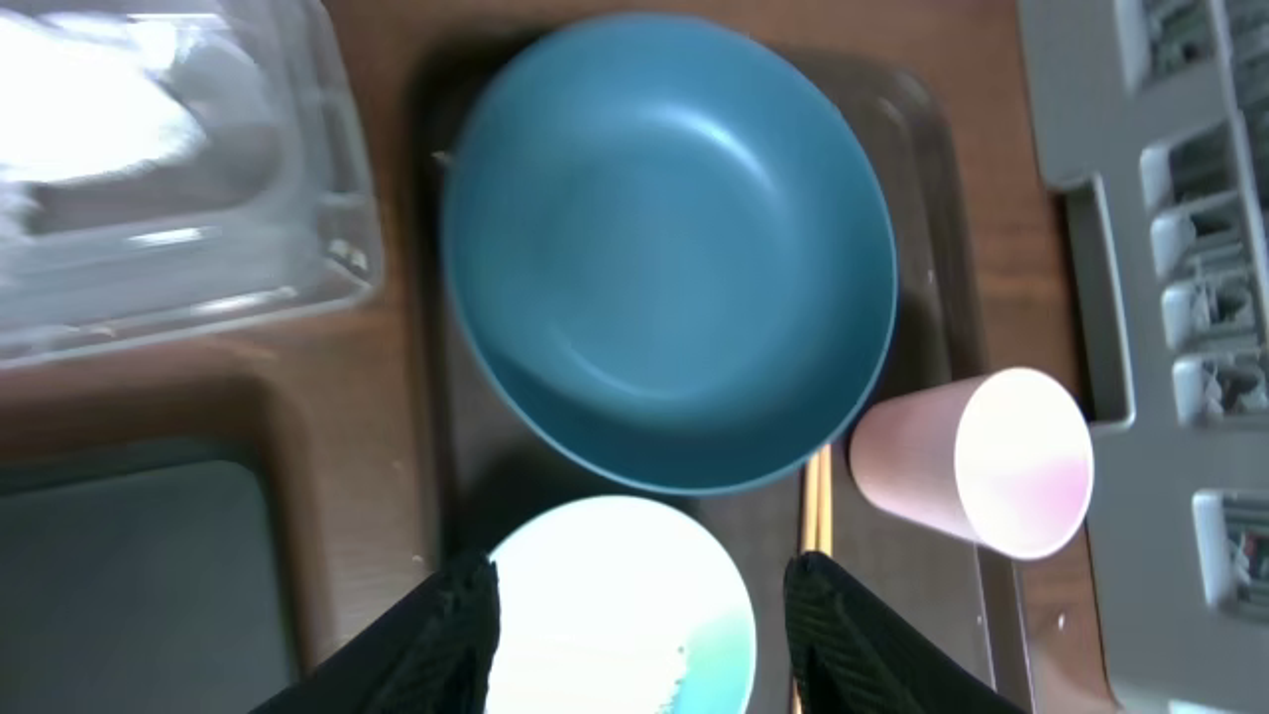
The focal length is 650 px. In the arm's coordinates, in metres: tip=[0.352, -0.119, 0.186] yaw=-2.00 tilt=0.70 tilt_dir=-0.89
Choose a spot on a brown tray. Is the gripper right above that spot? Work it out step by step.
Brown tray: pixel (500, 476)
Where the gripper would land: (481, 502)
Error right in the picture: about 0.008 m
Error up in the picture: about 0.010 m
Picture right, in the arm's axes = (cos(yaw), sin(yaw)) = (cos(-2.00), sin(-2.00)) = (-0.416, -0.909)
Picture up, in the arm's axes = (-sin(yaw), cos(yaw)) = (0.909, -0.416)
Move = error right * picture right + error up * picture up = 0.008 * (-0.416, -0.909) + 0.010 * (0.909, -0.416) = (0.006, -0.011) m
Goal = tip + move = (0.352, -0.119) + (0.006, -0.011) = (0.358, -0.130) m
Length of the move = sqrt(0.006^2 + (-0.011)^2) = 0.013 m
Lined up (within 0.02 m)? 0.013 < 0.02, so yes
